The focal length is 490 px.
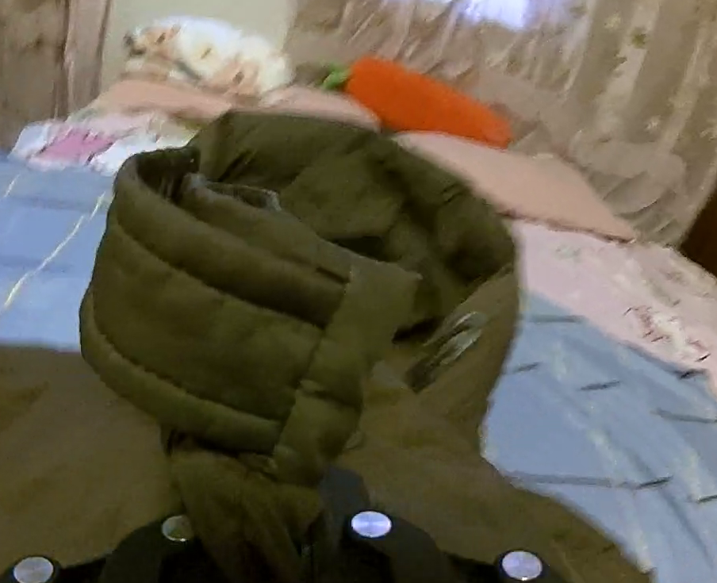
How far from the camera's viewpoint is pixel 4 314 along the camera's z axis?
0.368 metres

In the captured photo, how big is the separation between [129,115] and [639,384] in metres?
1.078

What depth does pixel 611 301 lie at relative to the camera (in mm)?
844

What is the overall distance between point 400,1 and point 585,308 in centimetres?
96.1

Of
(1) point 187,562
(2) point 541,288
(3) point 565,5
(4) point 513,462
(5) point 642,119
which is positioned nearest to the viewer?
(1) point 187,562

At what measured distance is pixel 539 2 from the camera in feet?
3.884

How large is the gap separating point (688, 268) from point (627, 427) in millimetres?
1162

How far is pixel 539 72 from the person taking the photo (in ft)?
4.263

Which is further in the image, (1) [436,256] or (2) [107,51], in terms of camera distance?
(2) [107,51]

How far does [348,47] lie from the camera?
4.129 feet

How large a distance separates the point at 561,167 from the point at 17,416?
1453 mm

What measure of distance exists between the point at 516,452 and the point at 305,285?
0.407 meters

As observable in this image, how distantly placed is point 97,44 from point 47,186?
91.5cm

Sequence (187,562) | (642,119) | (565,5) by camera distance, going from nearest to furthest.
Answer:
(187,562)
(565,5)
(642,119)

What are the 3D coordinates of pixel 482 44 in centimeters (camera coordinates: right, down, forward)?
(38.1, -70.5, 126.1)

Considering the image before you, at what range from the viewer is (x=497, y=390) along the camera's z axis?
19.85 inches

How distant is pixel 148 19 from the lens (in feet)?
3.991

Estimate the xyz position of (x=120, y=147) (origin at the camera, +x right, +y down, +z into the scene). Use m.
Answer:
(-0.431, -0.273, 0.805)

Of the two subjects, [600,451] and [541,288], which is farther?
[541,288]

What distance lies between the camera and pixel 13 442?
20.6 cm

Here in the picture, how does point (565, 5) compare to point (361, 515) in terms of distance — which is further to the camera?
point (565, 5)

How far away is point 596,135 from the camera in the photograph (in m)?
1.383

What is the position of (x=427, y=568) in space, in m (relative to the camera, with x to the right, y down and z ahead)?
(0.013, 0.044, 0.069)
